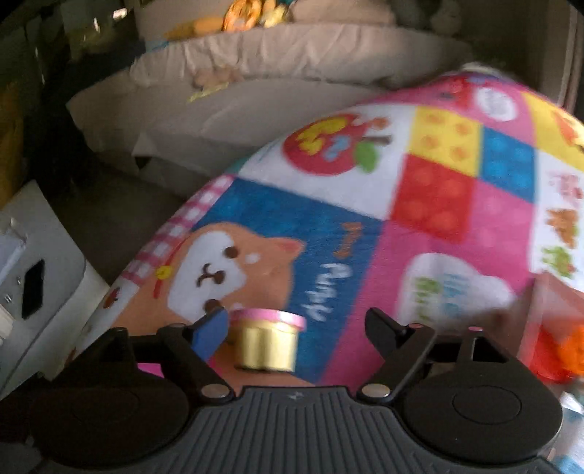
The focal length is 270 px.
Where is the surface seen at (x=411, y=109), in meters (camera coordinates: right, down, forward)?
(0.161, -0.191, 0.320)

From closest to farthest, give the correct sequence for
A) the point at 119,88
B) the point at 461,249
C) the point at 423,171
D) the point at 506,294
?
the point at 506,294, the point at 461,249, the point at 423,171, the point at 119,88

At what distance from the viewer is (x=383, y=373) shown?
0.062m

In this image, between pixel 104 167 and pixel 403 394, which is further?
pixel 104 167

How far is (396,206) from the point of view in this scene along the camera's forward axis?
0.293m

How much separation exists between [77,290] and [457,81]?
0.807 metres

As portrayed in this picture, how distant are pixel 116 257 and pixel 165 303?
1.010 m

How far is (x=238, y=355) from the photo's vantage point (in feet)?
0.561

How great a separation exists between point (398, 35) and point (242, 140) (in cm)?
73.3

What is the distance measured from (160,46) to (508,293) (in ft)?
7.318

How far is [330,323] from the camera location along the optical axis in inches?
8.62

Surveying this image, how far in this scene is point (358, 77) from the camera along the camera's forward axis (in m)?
0.909

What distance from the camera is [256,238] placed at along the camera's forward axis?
0.287 m

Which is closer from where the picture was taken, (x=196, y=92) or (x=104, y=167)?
(x=196, y=92)

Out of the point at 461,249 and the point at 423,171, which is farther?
the point at 423,171

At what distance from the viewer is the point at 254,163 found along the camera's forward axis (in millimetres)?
349

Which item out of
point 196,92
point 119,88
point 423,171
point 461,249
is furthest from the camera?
point 119,88

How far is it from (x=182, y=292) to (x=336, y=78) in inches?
42.02

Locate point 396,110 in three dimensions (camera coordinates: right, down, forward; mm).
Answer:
(140, -190, 326)

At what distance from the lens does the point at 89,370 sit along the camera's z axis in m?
0.050

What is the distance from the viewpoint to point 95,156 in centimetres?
150.4

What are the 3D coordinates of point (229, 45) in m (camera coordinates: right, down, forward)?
(-0.346, -1.059, 1.111)

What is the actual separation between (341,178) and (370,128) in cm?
8.7
